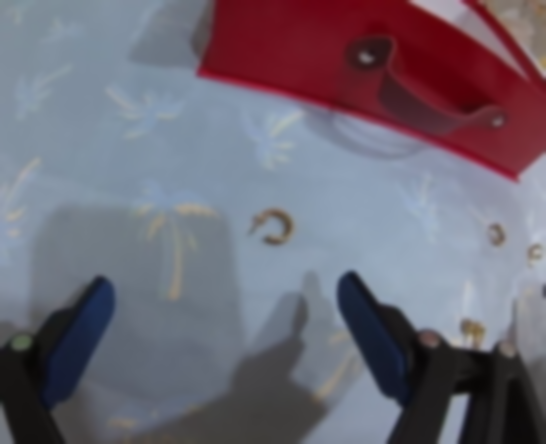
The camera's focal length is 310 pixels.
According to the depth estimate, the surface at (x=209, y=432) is 10.4 cm from the camera.
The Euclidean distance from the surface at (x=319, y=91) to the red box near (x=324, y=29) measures 4.8 cm.
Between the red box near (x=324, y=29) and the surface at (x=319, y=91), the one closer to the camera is the red box near (x=324, y=29).
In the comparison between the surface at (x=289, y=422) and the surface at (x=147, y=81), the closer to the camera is the surface at (x=289, y=422).
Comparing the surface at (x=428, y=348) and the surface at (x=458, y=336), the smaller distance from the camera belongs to the surface at (x=428, y=348).
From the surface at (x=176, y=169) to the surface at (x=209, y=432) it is 12.5 cm.
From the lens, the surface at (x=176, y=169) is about 14.9 cm away.
